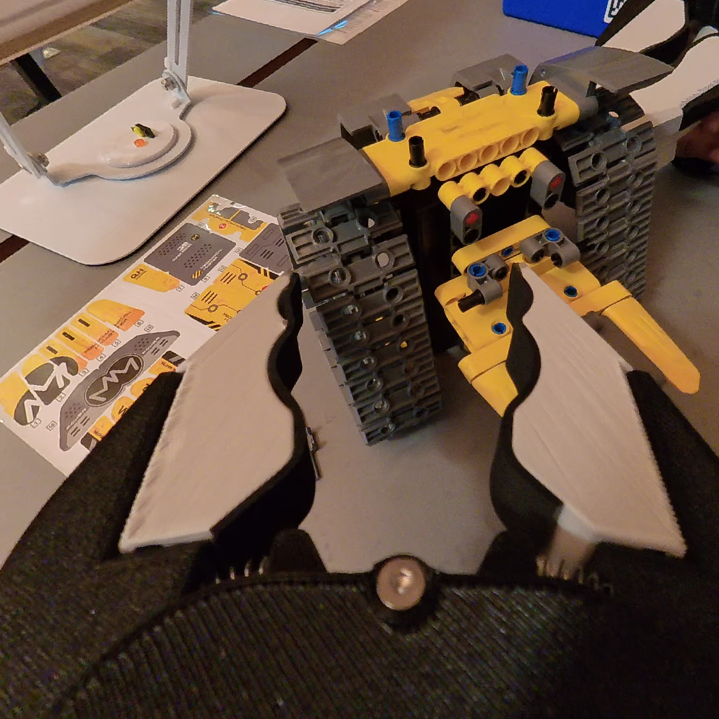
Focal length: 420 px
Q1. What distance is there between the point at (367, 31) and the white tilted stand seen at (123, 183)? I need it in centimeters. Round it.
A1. Around 30 centimeters.

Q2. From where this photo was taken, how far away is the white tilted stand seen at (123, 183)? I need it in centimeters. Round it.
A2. Around 35 centimeters.

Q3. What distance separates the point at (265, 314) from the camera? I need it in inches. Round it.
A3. Around 4 inches.

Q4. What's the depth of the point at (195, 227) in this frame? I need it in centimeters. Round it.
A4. Around 31 centimeters.

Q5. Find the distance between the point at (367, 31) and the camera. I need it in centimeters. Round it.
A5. Around 43 centimeters.

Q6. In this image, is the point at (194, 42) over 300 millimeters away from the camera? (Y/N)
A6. Y.

